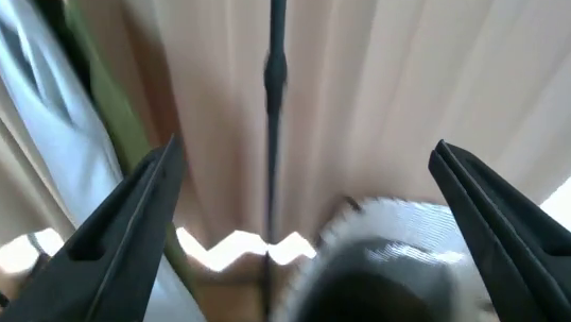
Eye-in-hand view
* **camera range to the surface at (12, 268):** 40.6 in
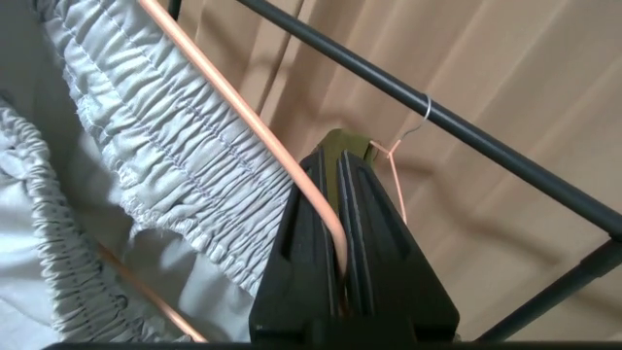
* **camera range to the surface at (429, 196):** 24.0 in
